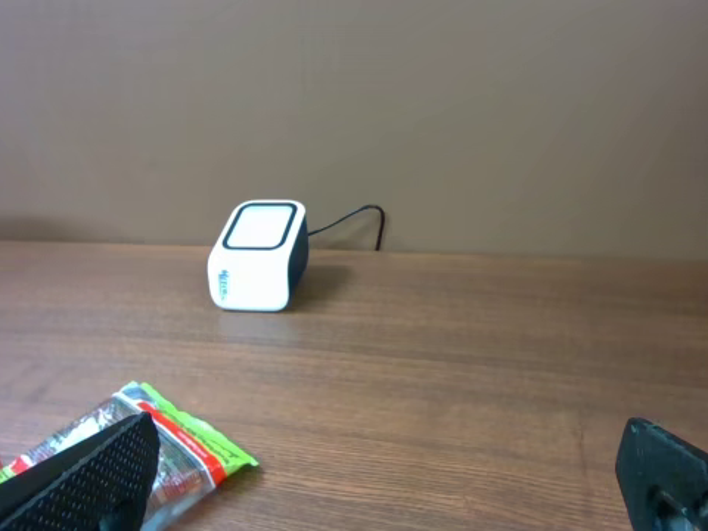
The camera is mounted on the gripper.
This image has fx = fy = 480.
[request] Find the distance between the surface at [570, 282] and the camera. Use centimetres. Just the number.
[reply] 52.9
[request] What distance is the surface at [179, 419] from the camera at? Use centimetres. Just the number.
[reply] 34.8
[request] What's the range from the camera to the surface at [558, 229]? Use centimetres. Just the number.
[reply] 57.8
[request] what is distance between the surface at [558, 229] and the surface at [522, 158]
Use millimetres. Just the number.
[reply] 102
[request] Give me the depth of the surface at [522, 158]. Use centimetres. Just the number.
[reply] 55.1
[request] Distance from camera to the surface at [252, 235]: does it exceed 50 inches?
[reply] no
